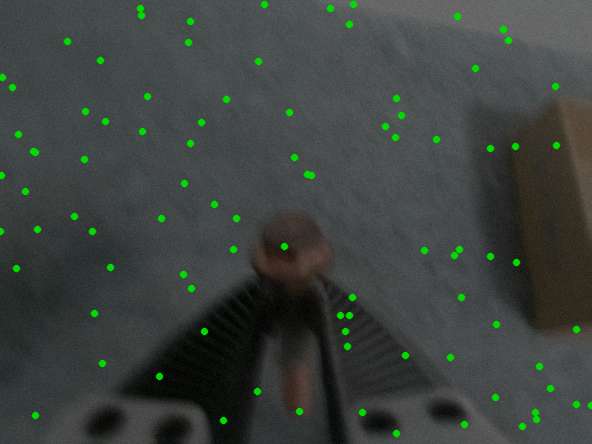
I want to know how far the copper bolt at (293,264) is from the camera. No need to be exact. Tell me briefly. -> 10cm from the camera.
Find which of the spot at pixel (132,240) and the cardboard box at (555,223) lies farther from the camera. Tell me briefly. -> The cardboard box at (555,223) sits farther back.
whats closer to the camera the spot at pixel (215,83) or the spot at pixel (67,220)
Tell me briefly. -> Looks like the spot at pixel (67,220).
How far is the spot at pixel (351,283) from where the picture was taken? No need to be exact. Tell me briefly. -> The camera is 25cm from the spot at pixel (351,283).
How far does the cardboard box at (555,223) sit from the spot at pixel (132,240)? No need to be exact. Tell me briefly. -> 25cm or so.
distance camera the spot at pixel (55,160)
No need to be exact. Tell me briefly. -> It's roughly 24cm from the lens.
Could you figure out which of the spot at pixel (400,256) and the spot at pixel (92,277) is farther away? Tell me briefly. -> The spot at pixel (400,256), it's more distant.
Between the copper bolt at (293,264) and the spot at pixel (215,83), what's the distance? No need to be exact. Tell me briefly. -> About 22cm, straight-line.
